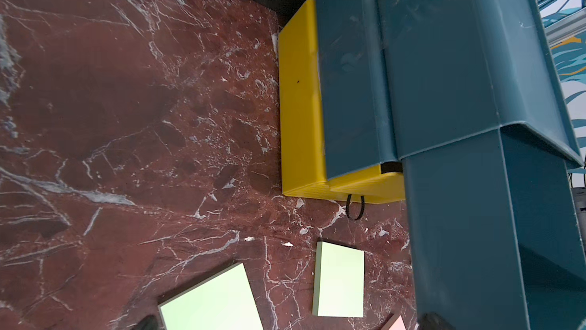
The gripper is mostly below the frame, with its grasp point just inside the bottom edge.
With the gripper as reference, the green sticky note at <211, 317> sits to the left.
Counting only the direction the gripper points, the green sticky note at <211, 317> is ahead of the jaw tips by 9.2cm.
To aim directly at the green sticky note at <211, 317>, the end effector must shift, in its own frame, down.
